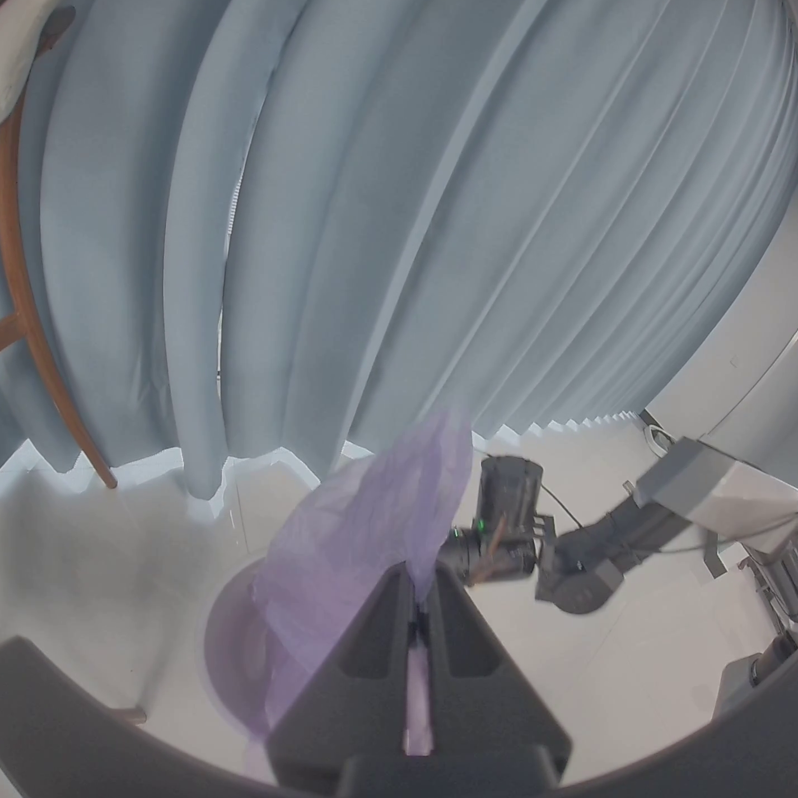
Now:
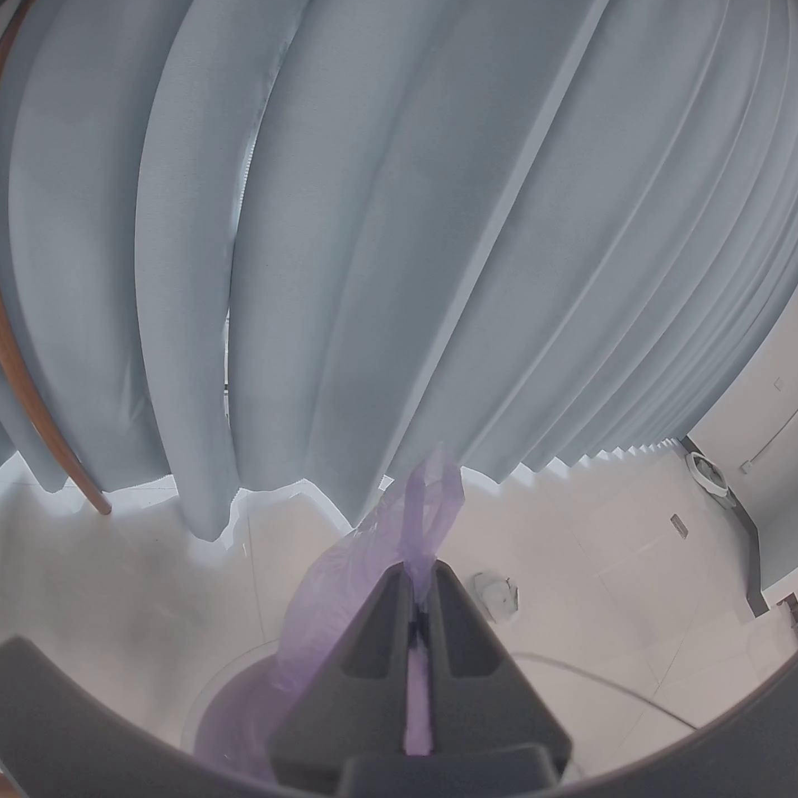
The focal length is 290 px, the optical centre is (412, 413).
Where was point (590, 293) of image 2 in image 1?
[517, 282]
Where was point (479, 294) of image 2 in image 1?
[416, 290]
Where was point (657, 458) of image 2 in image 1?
[615, 430]
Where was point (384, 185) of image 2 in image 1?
[334, 212]
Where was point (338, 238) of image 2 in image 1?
[300, 255]
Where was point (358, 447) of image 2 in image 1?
[323, 415]
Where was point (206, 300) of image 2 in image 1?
[208, 308]
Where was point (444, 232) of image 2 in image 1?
[377, 249]
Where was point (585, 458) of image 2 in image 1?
[535, 427]
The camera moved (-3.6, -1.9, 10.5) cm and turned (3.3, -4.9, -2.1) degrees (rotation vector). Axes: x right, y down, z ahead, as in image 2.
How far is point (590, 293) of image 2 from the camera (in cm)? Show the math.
In image 1: (517, 282)
Lens distortion: too large to triangulate
Depth by eye ≈ 42.6 cm
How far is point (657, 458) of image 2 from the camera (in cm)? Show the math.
In image 1: (615, 430)
Lens distortion: too large to triangulate
Depth by eye ≈ 134.4 cm
